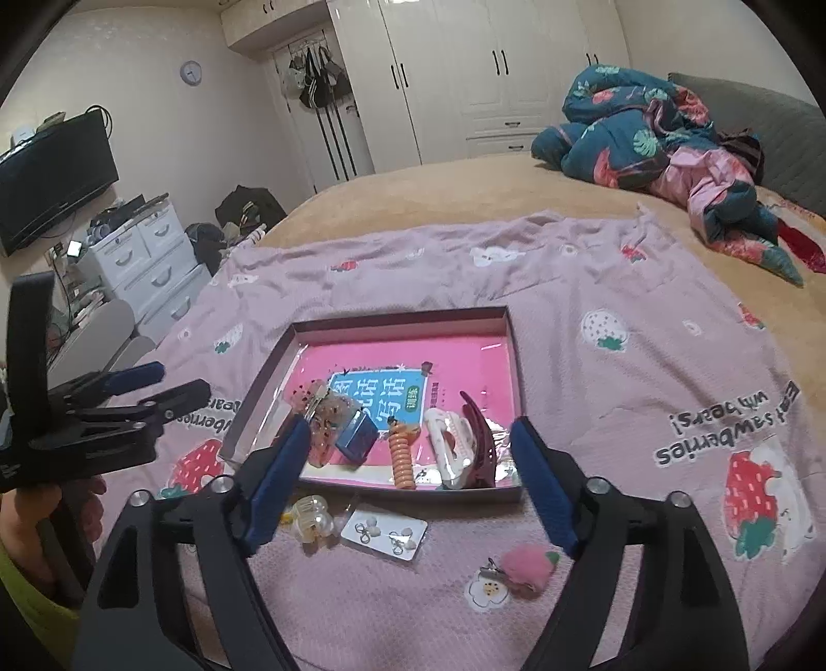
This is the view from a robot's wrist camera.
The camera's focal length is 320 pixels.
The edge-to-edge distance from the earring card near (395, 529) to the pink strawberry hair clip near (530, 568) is 5.3 cm.
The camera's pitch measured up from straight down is 50 deg.
